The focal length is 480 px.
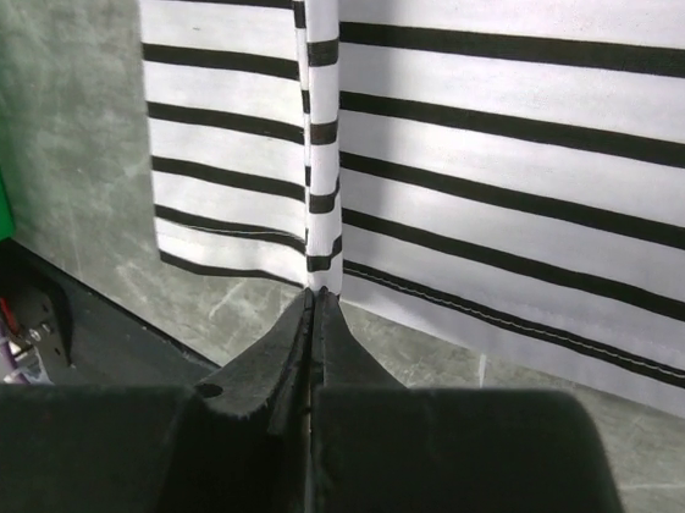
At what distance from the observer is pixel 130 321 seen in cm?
27.4

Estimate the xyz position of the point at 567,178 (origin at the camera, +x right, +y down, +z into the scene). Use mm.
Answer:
(56, -19, 121)

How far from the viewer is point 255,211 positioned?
178 millimetres

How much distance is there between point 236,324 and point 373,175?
0.364 feet

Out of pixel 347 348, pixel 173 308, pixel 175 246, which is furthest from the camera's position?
pixel 173 308

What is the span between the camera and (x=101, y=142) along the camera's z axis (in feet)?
0.70

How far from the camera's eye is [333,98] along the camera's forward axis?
13.1 centimetres

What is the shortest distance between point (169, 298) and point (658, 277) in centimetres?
20.8

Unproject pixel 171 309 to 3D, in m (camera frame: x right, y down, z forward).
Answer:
(-0.089, 0.027, 0.247)

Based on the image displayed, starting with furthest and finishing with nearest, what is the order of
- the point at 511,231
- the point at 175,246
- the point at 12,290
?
the point at 12,290, the point at 175,246, the point at 511,231

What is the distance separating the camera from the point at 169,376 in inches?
10.90

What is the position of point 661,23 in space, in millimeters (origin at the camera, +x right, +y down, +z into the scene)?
(65, -48, 97)

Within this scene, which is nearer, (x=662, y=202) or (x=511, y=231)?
(x=662, y=202)

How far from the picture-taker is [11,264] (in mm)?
316

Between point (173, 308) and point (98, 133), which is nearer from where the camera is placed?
point (98, 133)

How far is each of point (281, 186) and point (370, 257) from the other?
40mm

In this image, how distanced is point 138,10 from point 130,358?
0.20m

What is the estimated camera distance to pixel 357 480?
30 millimetres

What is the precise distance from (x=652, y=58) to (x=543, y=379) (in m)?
0.10

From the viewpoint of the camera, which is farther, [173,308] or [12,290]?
[12,290]

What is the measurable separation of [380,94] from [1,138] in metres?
0.24

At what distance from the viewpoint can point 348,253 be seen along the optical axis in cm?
16.5

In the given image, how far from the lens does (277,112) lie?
0.503 feet
